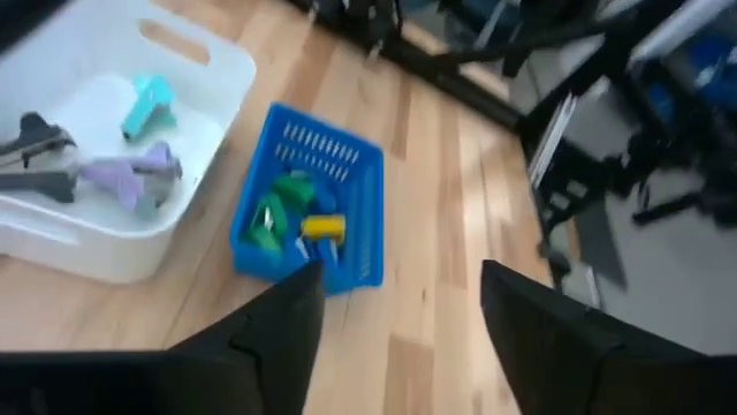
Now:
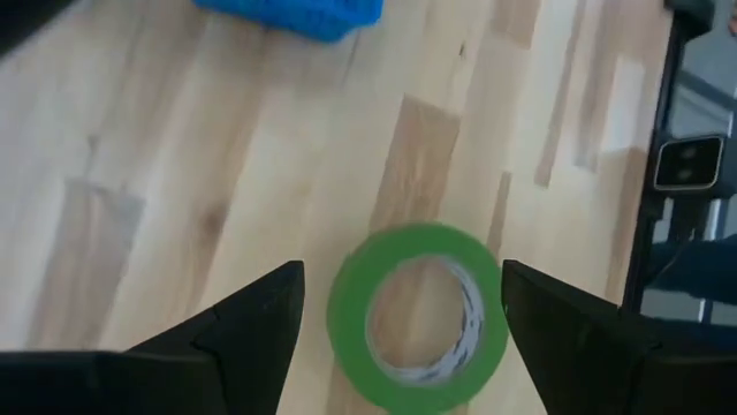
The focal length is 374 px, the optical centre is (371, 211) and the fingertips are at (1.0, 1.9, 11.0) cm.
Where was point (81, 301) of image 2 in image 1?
out of view
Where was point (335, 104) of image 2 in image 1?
[338, 346]
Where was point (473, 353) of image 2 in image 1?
out of view
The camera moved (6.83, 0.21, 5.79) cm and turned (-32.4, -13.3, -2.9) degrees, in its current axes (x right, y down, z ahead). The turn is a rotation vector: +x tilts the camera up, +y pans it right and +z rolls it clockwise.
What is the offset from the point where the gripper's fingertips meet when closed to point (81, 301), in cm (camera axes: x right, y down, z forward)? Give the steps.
Same point in image 1: out of view, so can't triangulate
Depth ~ 19.9 cm
Right of the camera ~ -15.6 cm
Down from the camera ~ 4.9 cm
Offset = (right, down, depth) - fingertips = (-15.6, 4.9, 19.9) - (1.0, 1.9, 11.0) = (-16.6, 3.0, 8.9) cm
If I closed now, would that point be between the fingertips? no
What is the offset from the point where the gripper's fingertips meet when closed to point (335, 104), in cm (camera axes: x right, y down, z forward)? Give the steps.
Same point in image 1: (338, 346)
Lens distortion: small
Corrected for the turn = (338, 346) rotated by (32.4, 13.3, 2.9) degrees = (426, 127)
Parallax in x = 426 - 335 = 91 px
Pixels from centre = 426 - 371 = 55 px
Depth = (focal length * move right - pixels from centre * move ahead) / parallax = (374 * 6.83 - 55 * 5.79) / 91 = (2554.42 - 318.45) / 91 = 2235.97 / 91 = 24.6 cm
Right of the camera = (x - centre x) * depth / focal length = (335 - 371) * 24.6 / 374 = -2.4 cm
Down from the camera = (y - centre y) * depth / focal length = (104 - 211) * 24.6 / 374 = -7.0 cm
Offset = (right, down, depth) - fingertips = (-2.4, -7.0, 24.6) - (1.0, 1.9, 11.0) = (-3.4, -8.9, 13.6) cm
If I closed now, would that point be between the fingertips? no
